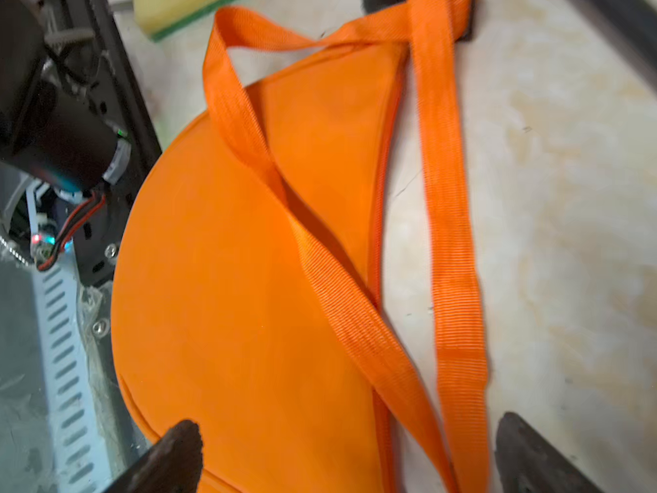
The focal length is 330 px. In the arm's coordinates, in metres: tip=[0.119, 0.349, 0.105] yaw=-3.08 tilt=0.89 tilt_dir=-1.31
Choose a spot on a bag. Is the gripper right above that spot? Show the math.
Bag: at (220, 270)
Where the gripper would land: (387, 421)
Gap right in the picture ≈ -0.095 m
Gap up in the picture ≈ 0.074 m
Picture right, in the arm's axes = (cos(yaw), sin(yaw)) = (cos(-3.08), sin(-3.08)) = (-0.998, -0.062)
Picture up, in the arm's axes = (-sin(yaw), cos(yaw)) = (0.062, -0.998)
Move = gap right × picture right + gap up × picture up = -0.095 × (-0.998, -0.062) + 0.074 × (0.062, -0.998) = (0.099, -0.068) m
Target = tip + move = (0.119, 0.349) + (0.099, -0.068) = (0.218, 0.281) m
Distance to move = √(0.099² + (-0.068)²) = 0.120 m
Lined up (within 0.02 m)? 0.120 ≥ 0.02, so no
